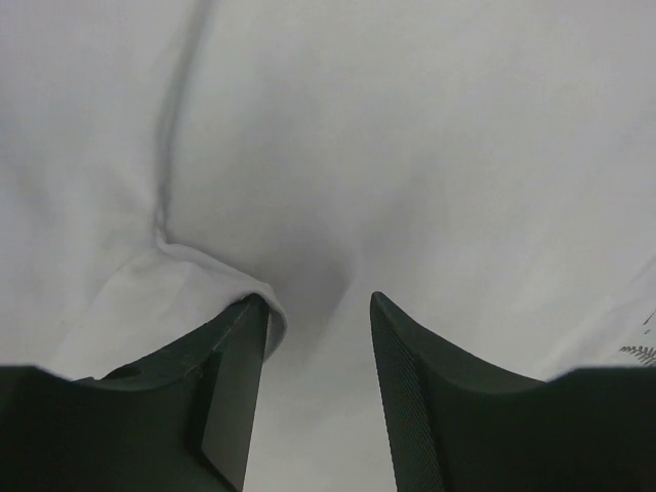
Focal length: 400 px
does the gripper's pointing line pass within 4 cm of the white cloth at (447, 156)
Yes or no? no
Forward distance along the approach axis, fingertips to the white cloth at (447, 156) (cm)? around 4.2 cm
